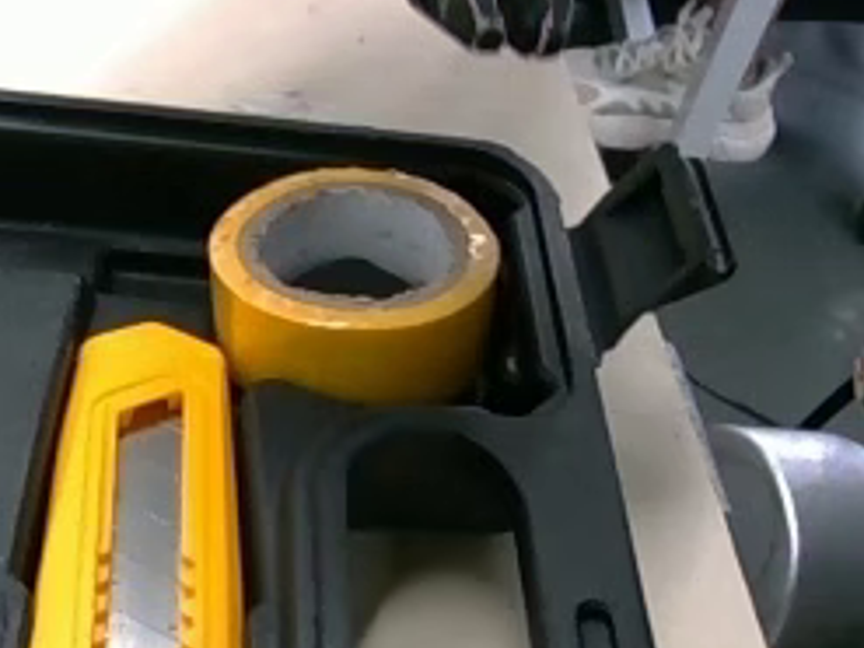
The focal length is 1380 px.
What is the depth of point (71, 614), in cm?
18.4
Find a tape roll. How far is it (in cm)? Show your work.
Pixel: (358, 267)
Edges: (215, 285), (491, 285)
Apparent size = 491 - 215 = 276 px
Physical size ≈ 4.3 cm
Distance = focal length · physical size / apparent size = 1380 · 4.3 / 276 = 21.5 cm
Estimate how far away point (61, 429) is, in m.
0.211
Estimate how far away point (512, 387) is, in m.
0.223
